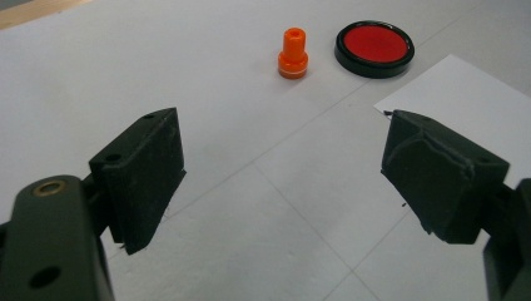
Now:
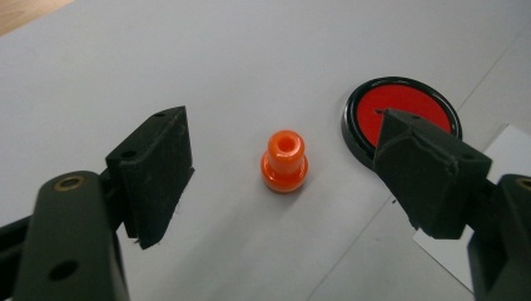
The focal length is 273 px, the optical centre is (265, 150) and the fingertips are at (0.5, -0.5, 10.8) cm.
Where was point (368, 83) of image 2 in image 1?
[352, 24]
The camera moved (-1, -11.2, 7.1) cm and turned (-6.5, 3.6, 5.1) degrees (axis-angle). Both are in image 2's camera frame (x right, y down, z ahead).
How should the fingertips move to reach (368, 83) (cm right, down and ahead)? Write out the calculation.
In image 1: (352, 24)
Lens distortion: small
With the camera's turn undone = (352, 24) rotated by (6.5, -3.6, -5.1) degrees = (325, -20)
Disparity in y = -20 - 83 = -103 px
Pixels from centre = -20 - 150 = -170 px
Depth = (focal length * move down - pixels from centre * move ahead) / disparity = (273 * (-11.2) - (-170) * 7.1) / (-103) = (-3057.6 - (-1207)) / (-103) = -1850.6 / (-103) = 18.0 cm
Right of the camera = (x - centre x) * depth / focal length = (368 - 265) * 18.0 / 273 = 6.8 cm
Down from the camera = (y - centre y) * depth / focal length = (83 - 150) * 18.0 / 273 = -4.4 cm
From the fingertips = (right, down, depth) - fingertips = (6.8, -4.4, 18.0) - (0.5, -0.5, 10.8) = (6.3, -3.9, 7.2) cm
If I closed now, would that point be between the fingertips? no
